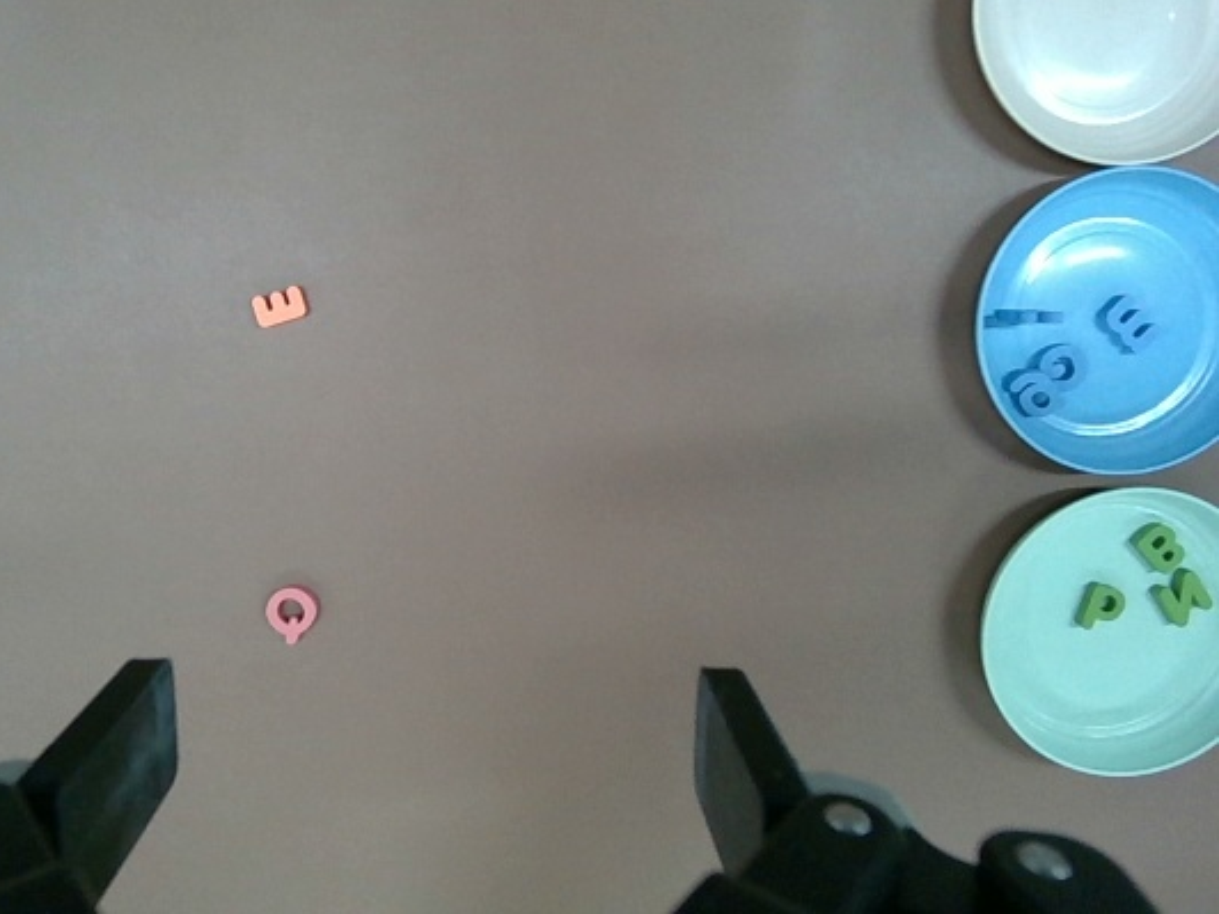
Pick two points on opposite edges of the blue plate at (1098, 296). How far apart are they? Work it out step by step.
Physical span ≈ 19.2 cm
Edge pixels: (1097, 172), (1097, 470)
Apparent span = 470 − 172 = 298 px
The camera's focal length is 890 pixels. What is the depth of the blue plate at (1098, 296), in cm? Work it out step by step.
Distance = focal length × physical span ÷ apparent span = 890 × 19.2 ÷ 298 = 57.3 cm
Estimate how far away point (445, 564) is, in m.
0.598
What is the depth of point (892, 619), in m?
0.606
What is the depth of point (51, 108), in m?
0.565
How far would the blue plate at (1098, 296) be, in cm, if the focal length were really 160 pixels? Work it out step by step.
Distance = focal length × physical span ÷ apparent span = 160 × 19.2 ÷ 298 = 10.3 cm
